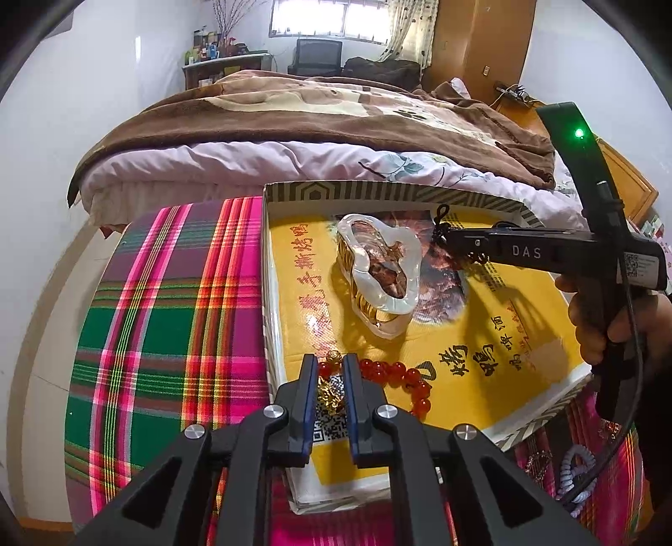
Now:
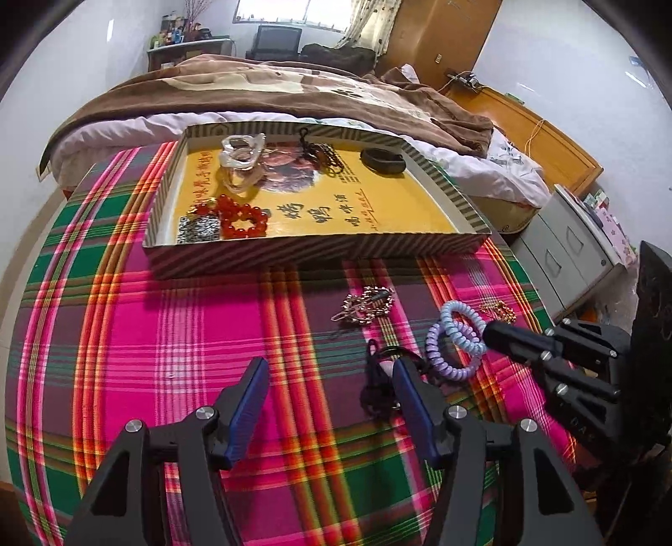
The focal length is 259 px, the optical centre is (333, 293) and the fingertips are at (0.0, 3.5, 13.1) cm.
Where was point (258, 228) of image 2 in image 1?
[419, 410]
